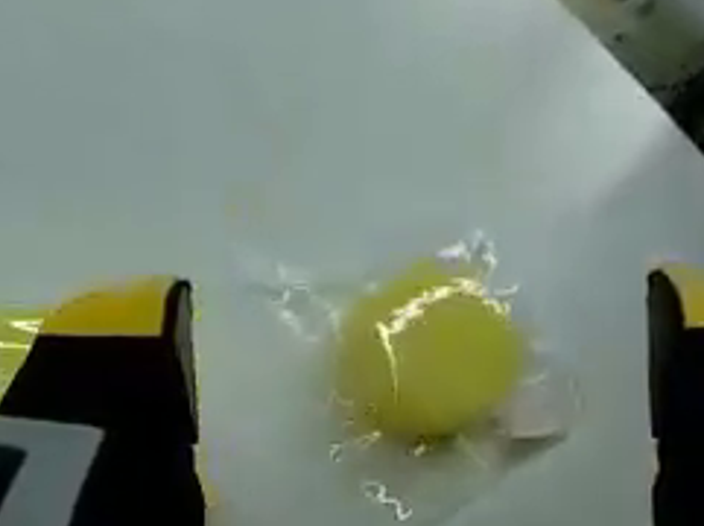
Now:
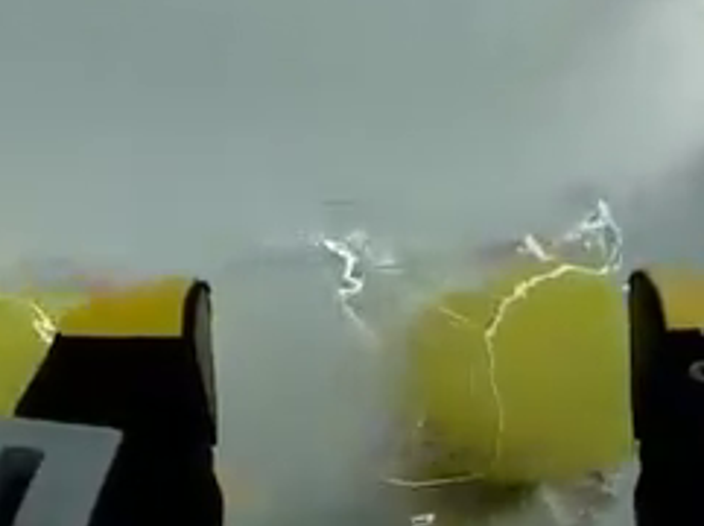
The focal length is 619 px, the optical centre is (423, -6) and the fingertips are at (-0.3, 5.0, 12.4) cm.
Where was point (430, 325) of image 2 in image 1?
[357, 329]
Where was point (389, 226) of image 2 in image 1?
[317, 261]
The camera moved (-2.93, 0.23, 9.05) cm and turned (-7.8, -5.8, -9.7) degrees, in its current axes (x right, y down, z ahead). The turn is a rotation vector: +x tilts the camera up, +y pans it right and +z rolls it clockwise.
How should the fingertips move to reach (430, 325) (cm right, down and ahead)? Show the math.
Match in image 1: (357, 329)
Lens distortion: too large to triangulate
Depth by eye ~ 18.7 cm
Right of the camera ~ 0.3 cm
Down from the camera ~ 11.1 cm
Offset = (right, down, depth) - fingertips = (0.3, 11.1, 18.7) - (-0.3, 5.0, 12.4) = (0.6, 6.1, 6.3) cm
If I closed now, would that point be between the fingertips? no
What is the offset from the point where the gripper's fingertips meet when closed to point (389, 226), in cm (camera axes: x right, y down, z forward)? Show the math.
Match in image 1: (317, 261)
Lens distortion: too large to triangulate
Depth by eye ~ 20.5 cm
Right of the camera ~ -1.2 cm
Down from the camera ~ 8.1 cm
Offset = (right, down, depth) - fingertips = (-1.2, 8.1, 20.5) - (-0.3, 5.0, 12.4) = (-0.9, 3.1, 8.1) cm
If I closed now, would that point be between the fingertips? no
